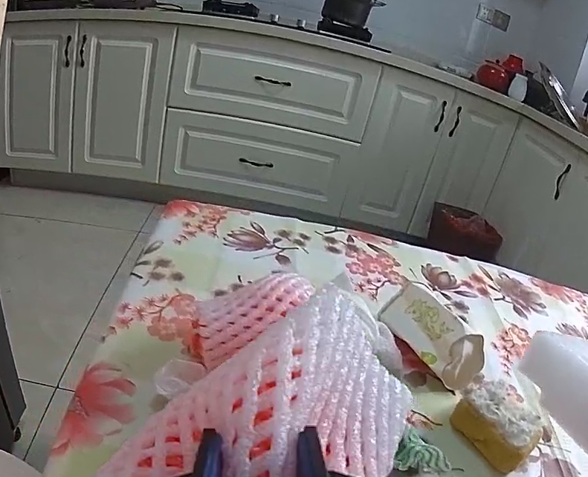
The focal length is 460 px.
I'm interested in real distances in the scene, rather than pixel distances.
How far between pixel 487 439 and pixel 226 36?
5.128ft

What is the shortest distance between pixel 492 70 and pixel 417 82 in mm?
395

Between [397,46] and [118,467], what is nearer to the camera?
[118,467]

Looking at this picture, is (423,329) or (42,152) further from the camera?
(42,152)

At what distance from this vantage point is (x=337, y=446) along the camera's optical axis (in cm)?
11.8

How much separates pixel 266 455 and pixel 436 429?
0.243 metres

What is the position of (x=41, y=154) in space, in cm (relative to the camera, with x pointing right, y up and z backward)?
(-103.5, 39.5, -169.8)

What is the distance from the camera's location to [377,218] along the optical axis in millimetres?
1866

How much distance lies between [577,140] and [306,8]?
50.86 inches

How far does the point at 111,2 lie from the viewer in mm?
1535

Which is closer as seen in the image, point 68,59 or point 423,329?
point 423,329

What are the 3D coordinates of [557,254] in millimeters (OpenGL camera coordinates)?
(840, -12, -1293)

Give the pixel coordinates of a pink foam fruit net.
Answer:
(285, 385)

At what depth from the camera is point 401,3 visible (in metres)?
1.927

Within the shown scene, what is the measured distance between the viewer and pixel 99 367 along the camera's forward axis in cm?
28.5

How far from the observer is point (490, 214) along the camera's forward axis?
70.08 inches

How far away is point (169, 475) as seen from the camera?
0.106 meters

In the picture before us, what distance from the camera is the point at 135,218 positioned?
170.7cm
